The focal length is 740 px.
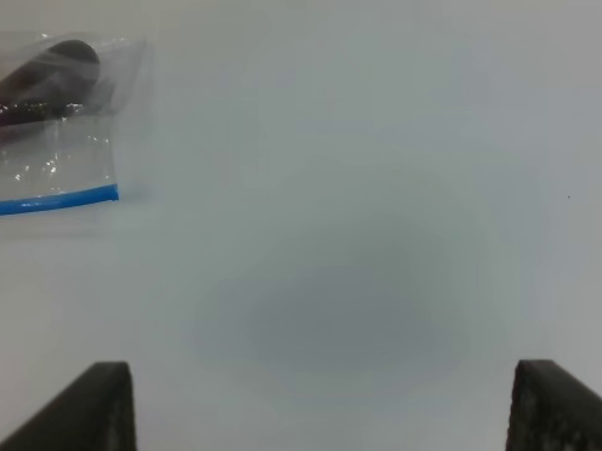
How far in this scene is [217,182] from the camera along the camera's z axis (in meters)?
0.524

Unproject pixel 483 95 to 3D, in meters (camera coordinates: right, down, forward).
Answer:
(0.143, -0.102, 0.582)

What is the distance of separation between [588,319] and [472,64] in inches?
9.88

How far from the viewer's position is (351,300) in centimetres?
45.4

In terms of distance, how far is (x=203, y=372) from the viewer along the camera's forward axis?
424mm

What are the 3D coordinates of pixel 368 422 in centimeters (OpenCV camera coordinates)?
(3.6, 10.6, 40.0)

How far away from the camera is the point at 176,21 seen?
2.153 ft

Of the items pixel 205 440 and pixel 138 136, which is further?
pixel 138 136

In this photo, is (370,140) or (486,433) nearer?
(486,433)

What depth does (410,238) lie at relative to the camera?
486mm

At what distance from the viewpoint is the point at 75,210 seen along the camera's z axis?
509 mm

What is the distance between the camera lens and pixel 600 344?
0.429 m

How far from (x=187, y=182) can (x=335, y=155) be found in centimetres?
10.9

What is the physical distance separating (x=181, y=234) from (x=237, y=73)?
176 millimetres

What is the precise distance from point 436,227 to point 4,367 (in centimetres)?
28.0

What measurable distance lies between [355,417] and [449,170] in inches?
8.07

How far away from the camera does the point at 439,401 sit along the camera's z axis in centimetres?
40.8

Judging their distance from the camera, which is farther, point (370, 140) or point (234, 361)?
point (370, 140)

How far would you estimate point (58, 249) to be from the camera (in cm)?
48.7

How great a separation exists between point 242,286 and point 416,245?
0.117 meters

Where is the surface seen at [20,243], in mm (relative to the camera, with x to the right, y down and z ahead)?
(-186, 12, 492)
